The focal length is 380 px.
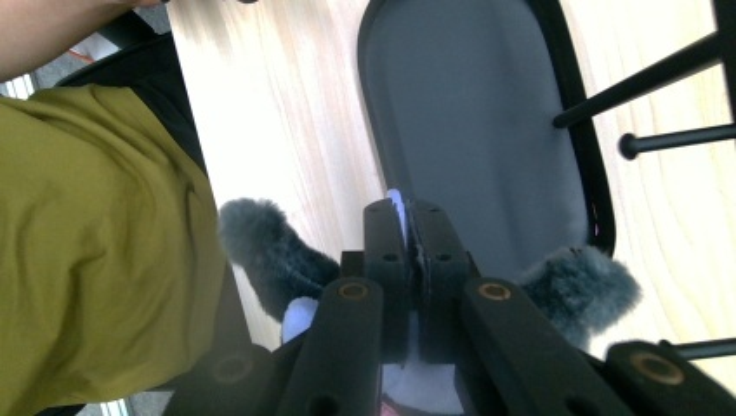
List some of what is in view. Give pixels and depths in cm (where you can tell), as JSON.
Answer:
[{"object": "plush toy", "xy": [264, 252]}, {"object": "olive-green garment", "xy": [96, 243], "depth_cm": 36.9}]

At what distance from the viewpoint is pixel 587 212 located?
297 millimetres

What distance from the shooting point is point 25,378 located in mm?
348

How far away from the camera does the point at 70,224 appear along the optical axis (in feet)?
1.192

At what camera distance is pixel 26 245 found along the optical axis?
13.76 inches

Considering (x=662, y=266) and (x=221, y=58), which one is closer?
(x=662, y=266)

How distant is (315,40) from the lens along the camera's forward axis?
12.69 inches

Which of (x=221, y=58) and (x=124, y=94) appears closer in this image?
(x=221, y=58)

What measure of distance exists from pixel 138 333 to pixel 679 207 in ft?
1.704

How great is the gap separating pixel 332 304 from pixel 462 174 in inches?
10.35

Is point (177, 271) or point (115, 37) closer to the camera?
point (177, 271)

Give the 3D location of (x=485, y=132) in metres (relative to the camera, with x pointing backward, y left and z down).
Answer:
(-0.306, -0.096, -0.061)

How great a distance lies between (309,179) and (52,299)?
0.891ft

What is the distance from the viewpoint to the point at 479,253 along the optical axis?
1.029 feet

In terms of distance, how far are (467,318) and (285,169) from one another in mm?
284

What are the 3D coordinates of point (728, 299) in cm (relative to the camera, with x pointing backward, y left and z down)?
(-29.2, -28.1, 7.1)

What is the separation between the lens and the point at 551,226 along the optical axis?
0.303m

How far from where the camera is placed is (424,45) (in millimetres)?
310
